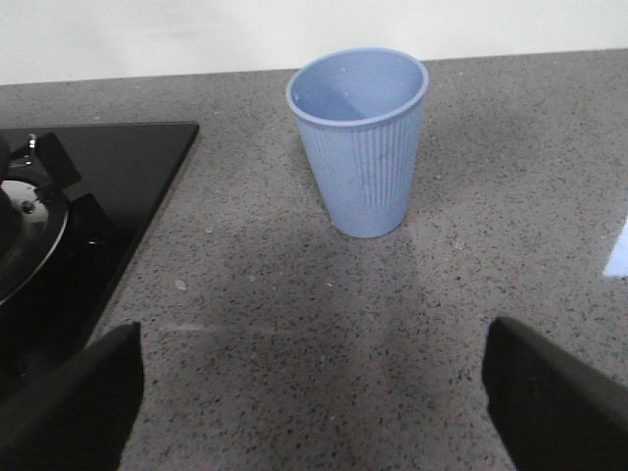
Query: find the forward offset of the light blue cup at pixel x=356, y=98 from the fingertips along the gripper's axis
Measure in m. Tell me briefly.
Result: Something like 0.228 m.
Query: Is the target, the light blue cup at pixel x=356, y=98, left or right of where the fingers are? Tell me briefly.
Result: Right.
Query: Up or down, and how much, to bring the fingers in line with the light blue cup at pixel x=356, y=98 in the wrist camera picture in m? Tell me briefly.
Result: 0.038 m up.
